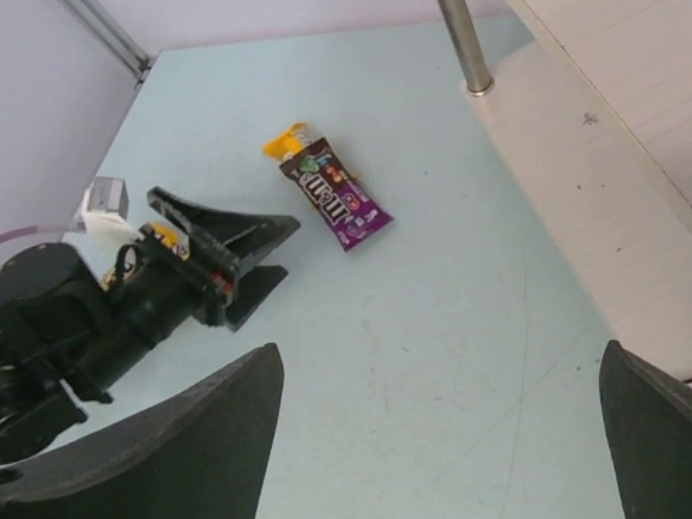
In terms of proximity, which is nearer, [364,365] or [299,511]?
[299,511]

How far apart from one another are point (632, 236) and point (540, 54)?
0.242m

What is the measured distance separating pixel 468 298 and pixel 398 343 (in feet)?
0.272

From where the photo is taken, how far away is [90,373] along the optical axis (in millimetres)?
497

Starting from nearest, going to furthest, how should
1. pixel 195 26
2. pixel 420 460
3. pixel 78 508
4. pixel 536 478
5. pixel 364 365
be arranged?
pixel 78 508, pixel 536 478, pixel 420 460, pixel 364 365, pixel 195 26

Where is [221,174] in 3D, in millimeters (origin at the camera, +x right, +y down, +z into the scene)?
(-157, -110, 833)

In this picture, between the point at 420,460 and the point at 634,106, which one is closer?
the point at 634,106

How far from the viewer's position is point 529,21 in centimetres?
25.8

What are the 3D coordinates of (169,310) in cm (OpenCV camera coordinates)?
(-14.3, 4.3, 53.0)

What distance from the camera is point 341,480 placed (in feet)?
1.829

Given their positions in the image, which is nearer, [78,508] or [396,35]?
[78,508]

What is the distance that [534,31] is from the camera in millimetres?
257

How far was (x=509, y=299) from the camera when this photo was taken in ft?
1.870

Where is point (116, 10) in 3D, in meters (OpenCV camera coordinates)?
(-0.341, -0.375, 1.002)

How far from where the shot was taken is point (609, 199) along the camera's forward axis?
1.657ft

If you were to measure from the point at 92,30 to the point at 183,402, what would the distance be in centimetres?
105.6

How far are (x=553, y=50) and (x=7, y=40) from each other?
2.945ft

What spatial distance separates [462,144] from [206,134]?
383 millimetres

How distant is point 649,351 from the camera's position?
16.87 inches

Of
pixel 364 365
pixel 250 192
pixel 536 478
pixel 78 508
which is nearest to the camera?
pixel 78 508

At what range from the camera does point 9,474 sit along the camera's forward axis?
3.22 inches

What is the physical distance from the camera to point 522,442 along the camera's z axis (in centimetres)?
50.1

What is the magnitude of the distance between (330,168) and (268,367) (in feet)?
1.910
